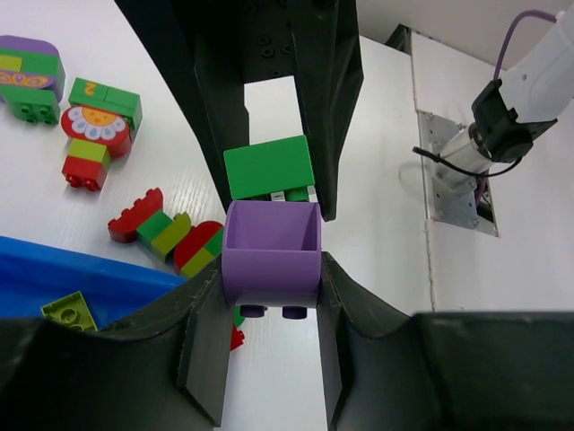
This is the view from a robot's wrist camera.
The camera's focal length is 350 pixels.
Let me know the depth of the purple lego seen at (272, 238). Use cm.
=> roughly 12.6 cm
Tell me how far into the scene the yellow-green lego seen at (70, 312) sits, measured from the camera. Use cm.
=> roughly 30.4 cm
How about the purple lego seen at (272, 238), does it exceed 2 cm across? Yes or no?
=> yes
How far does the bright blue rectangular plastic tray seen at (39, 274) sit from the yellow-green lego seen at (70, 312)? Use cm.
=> roughly 4.2 cm
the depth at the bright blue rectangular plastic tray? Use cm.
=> roughly 28.7 cm
